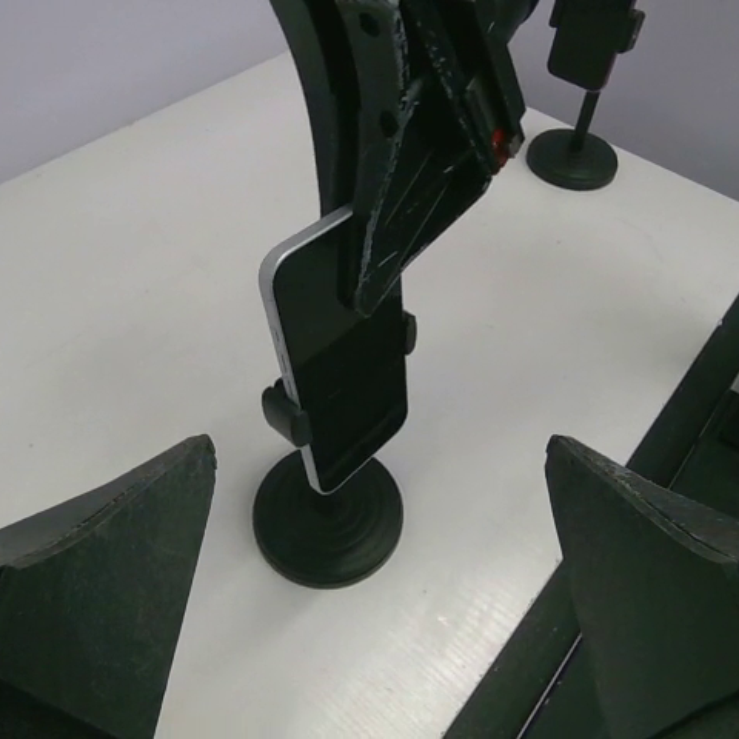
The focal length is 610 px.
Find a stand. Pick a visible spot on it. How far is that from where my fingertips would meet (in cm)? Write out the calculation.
Where the fingertips would meet: pixel (379, 448), depth: about 14.9 cm
Stand: pixel (327, 542), depth: about 42.8 cm
Ahead = object depth - fingertip depth = 42.8 - 14.9 = 27.9 cm
Right of the fingertips: about -4.0 cm
Down from the fingertips: about 9.9 cm
Total distance = sqrt(ahead^2 + right^2 + down^2) = sqrt(27.9^2 + (-4.0)^2 + 9.9^2) = 29.9 cm
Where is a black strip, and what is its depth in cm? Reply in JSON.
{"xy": [508, 693], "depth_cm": 39.1}
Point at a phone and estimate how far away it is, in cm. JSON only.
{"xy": [341, 357], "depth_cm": 27.5}
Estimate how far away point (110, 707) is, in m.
0.094
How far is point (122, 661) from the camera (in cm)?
9.8
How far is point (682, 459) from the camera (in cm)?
50.4
